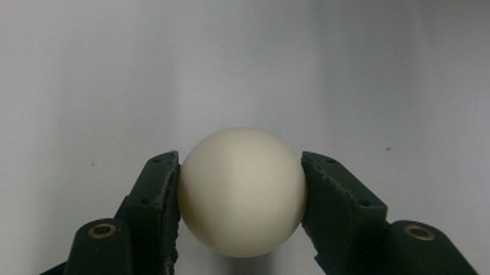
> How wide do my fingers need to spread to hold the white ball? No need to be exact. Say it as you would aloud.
thirty-two millimetres
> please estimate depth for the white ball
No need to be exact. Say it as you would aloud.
seventy-three millimetres
